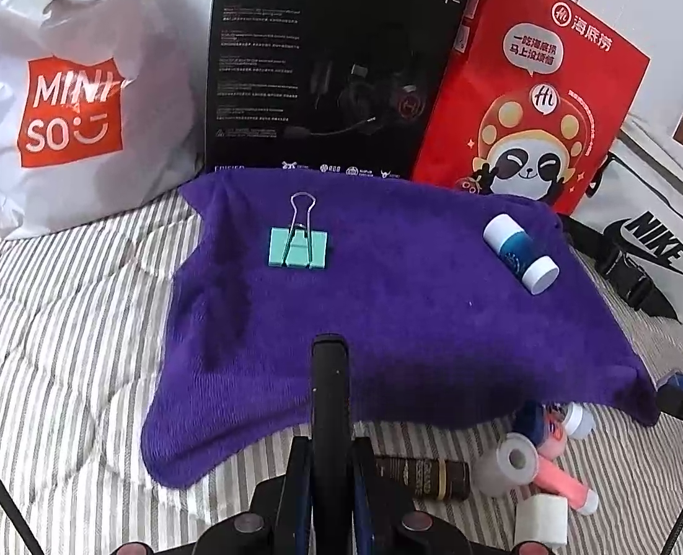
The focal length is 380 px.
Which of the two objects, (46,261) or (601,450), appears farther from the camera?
(46,261)

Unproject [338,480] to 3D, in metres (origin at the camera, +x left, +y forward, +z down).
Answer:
(0.001, 0.093, 0.055)

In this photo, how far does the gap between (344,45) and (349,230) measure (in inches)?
6.56

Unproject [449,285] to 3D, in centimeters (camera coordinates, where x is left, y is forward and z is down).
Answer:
(-8.7, 30.0, 0.5)

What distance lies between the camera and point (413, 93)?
32.5 centimetres

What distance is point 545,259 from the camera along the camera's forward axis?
30.2 cm

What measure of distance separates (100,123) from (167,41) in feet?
0.26

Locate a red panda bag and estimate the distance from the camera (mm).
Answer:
[528, 100], 320 mm

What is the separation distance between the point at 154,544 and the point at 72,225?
27.5 centimetres

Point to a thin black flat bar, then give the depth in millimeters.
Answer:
[330,392], 106 millimeters

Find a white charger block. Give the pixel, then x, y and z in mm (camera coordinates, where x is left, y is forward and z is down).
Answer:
(540, 521), at (-110, 152, 124)

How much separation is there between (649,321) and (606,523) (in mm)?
302

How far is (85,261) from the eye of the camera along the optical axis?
0.844 feet

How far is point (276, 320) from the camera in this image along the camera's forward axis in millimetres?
241

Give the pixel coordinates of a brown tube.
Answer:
(421, 477)

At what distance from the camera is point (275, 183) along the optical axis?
312 mm

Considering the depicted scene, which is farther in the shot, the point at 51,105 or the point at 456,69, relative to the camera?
the point at 456,69

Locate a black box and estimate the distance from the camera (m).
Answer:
[330, 69], 0.298 m

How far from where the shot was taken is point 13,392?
0.17 m

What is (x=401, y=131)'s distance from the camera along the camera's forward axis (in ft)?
1.16

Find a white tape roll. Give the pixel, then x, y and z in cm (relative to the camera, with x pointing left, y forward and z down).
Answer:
[512,464], at (-9.7, 17.7, 9.9)

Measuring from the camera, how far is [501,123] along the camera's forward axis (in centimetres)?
33.6

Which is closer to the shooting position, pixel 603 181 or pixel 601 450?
pixel 601 450
